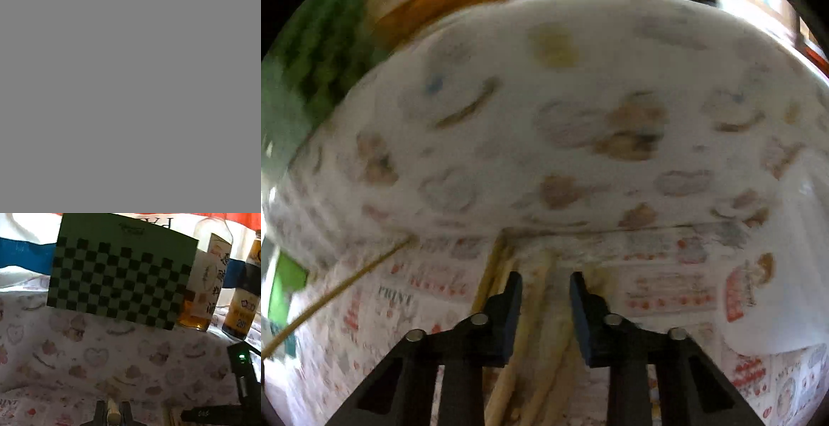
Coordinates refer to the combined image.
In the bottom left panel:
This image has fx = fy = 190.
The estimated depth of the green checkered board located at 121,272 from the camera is 23.2 centimeters.
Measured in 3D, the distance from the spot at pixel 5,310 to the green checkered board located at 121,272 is 17.8 centimeters.
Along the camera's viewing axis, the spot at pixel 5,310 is 24.4 centimeters out.
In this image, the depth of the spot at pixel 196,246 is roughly 23.2 centimeters.
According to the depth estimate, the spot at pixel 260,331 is 45.9 centimeters from the camera.
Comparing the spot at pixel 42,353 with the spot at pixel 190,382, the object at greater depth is the spot at pixel 190,382.
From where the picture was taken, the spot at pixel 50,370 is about 27.1 centimeters away.
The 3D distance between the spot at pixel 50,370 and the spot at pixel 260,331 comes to 53.4 centimeters.
